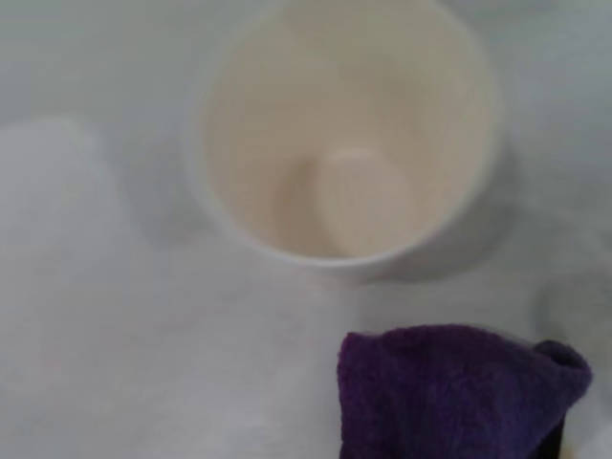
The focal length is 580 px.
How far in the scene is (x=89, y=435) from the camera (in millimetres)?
228

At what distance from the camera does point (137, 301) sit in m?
0.241

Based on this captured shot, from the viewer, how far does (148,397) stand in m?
0.229

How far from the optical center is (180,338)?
23.3cm
